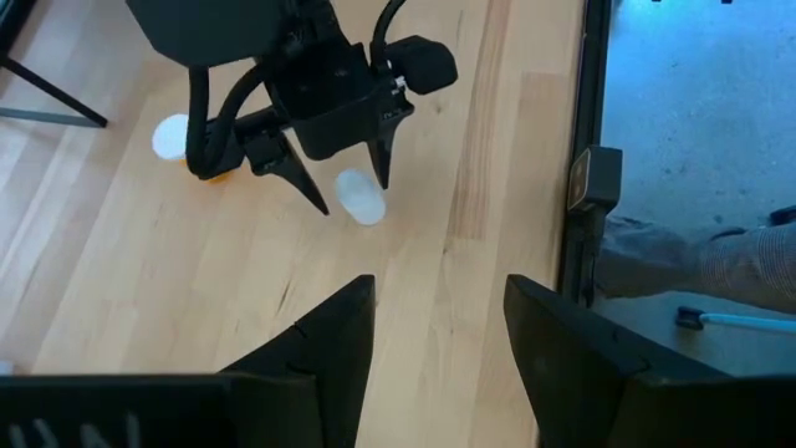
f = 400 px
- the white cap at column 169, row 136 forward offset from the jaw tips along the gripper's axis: 11.0 inches
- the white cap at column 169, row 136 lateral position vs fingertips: left 8.9 inches
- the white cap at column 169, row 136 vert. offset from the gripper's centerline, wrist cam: up 0.4 inches
